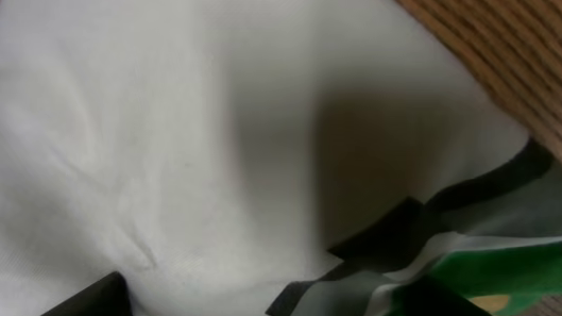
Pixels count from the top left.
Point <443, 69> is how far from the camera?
approximately 0.085 m
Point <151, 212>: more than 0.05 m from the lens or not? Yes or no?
yes
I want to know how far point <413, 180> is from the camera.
approximately 0.086 m
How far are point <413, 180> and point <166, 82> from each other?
approximately 0.063 m
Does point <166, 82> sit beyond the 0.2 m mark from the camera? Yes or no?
no
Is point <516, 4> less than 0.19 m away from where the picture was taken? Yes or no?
yes
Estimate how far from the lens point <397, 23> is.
approximately 0.082 m
